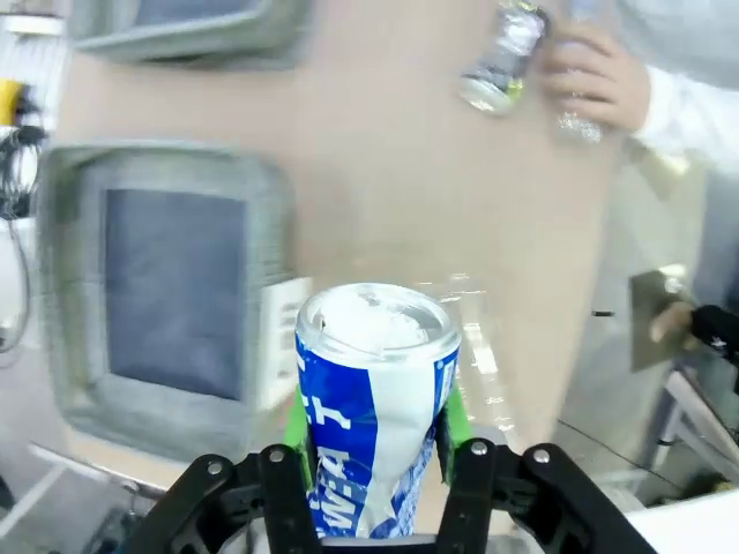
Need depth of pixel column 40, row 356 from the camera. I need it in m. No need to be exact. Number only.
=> 0.54
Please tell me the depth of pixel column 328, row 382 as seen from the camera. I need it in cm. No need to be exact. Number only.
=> 11
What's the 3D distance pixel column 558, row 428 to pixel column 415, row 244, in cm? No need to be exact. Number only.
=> 132
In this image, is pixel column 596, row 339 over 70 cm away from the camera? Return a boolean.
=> True
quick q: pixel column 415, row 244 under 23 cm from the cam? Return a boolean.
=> False
